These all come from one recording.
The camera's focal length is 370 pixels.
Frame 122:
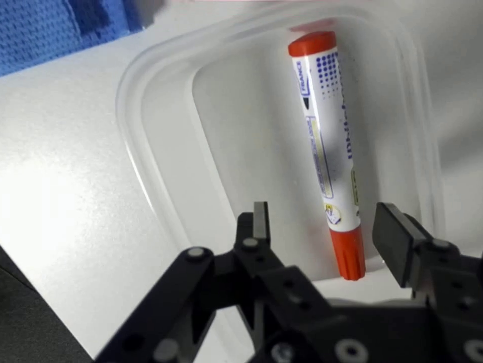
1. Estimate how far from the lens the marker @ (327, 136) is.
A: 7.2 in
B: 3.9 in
A
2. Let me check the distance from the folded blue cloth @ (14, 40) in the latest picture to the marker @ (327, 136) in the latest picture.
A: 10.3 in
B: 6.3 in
B
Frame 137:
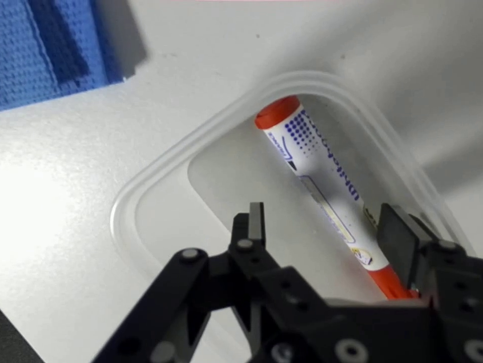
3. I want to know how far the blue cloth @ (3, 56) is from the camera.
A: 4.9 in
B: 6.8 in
B
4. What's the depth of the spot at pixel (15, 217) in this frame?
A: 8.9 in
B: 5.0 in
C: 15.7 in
A
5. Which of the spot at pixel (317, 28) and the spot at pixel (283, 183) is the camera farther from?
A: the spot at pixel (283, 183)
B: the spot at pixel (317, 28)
A
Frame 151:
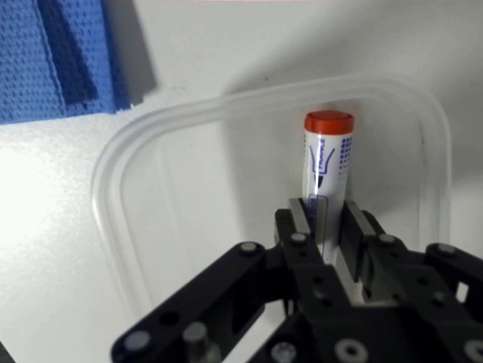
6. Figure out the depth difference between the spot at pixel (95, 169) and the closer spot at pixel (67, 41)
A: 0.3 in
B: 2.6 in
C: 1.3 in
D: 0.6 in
C
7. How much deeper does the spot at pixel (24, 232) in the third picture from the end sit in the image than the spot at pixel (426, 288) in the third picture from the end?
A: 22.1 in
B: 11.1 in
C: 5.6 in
C
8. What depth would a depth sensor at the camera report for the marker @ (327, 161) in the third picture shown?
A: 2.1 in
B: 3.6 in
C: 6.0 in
C
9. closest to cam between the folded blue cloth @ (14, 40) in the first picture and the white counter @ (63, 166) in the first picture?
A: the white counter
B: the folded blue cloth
B
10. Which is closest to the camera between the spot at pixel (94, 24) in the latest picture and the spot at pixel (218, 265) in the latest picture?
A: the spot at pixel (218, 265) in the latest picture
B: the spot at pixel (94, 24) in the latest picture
A
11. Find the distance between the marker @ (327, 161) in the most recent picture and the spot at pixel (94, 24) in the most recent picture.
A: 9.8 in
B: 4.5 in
B
